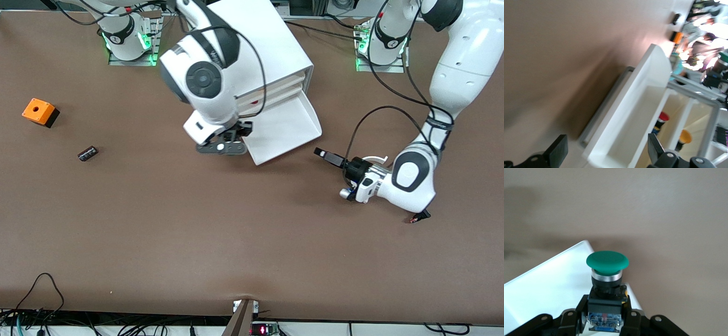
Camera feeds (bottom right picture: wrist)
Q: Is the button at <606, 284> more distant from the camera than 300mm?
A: no
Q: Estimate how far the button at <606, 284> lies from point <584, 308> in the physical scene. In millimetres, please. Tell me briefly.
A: The actual distance between point <584, 308> and the button at <606, 284> is close to 34mm.
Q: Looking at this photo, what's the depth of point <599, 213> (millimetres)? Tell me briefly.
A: The camera sees point <599, 213> at a depth of 342mm.
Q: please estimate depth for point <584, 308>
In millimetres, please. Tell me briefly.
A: The depth of point <584, 308> is 133mm.
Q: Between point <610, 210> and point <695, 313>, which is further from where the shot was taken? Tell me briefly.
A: Of point <695, 313> and point <610, 210>, the one with the larger depth is point <695, 313>.
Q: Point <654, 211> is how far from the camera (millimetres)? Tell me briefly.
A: From the lens, point <654, 211> is about 332mm away.
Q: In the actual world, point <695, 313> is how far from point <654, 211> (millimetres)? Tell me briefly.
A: The 3D distance between point <695, 313> and point <654, 211> comes to 310mm.
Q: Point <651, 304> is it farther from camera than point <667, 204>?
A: yes
